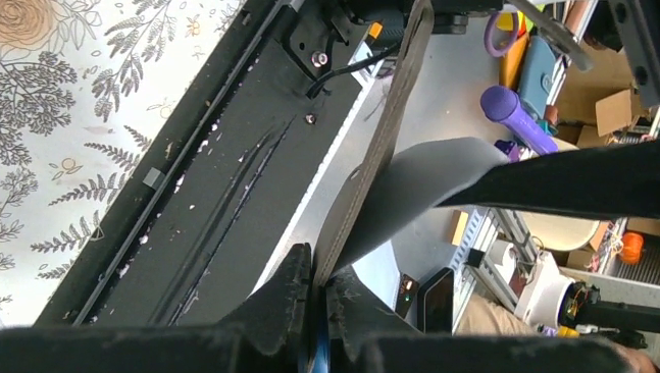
Comparing how far the point at [605, 66] and the point at [401, 252] are from the camera, the nearer is the point at [401, 252].
The point at [287, 140] appears at a camera distance of 39.6 centimetres.
The camera sees the point at [393, 204] at a depth of 10.5 centimetres.
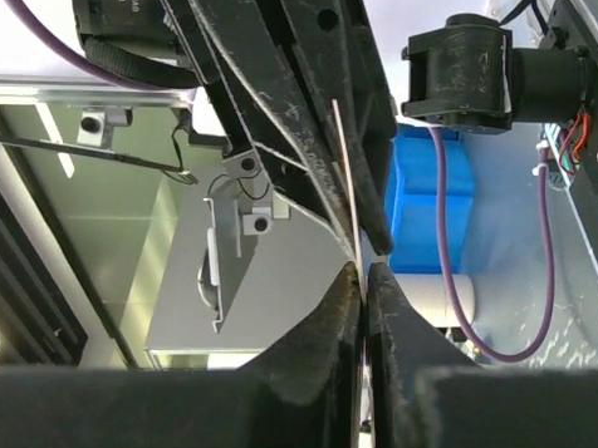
Comparing how far the point at [57, 300] and the point at [54, 446] are from the camera, the nearer is the point at [54, 446].
The point at [222, 97] appears at a camera distance of 22.8 centimetres.
The camera sees the point at [520, 288] at a depth of 58.3 centimetres.
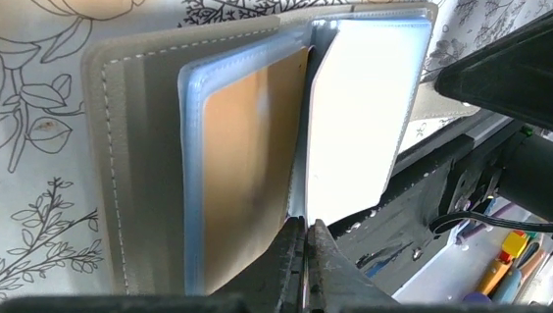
Comparing how far the point at [479, 130] and the point at [210, 267] are from the camera, the nearer is the point at [210, 267].
The point at [293, 40] appears at a camera distance of 13.6 centimetres.
The camera sees the point at [120, 122] at a depth of 11.0 centimetres.
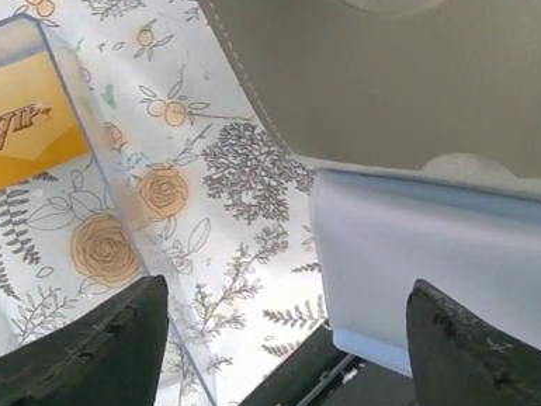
Comparing how far the point at [124, 273] and the point at [137, 365] are from the camera, the nearer is the point at [137, 365].
The point at [7, 84] appears at a camera distance of 30.6 centimetres.
The camera sees the point at [233, 318] at a depth of 33.8 centimetres.
